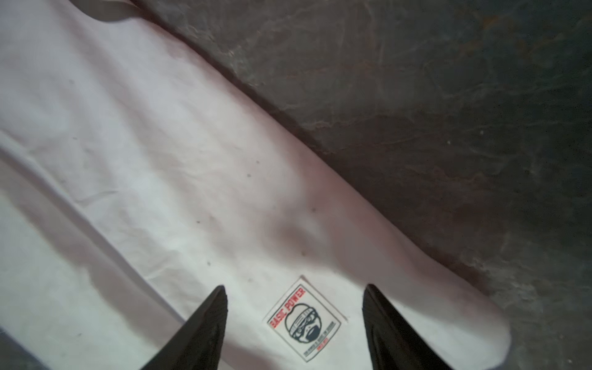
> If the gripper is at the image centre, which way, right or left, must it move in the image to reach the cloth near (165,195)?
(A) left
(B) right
A
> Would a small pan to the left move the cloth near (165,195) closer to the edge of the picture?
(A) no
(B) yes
A
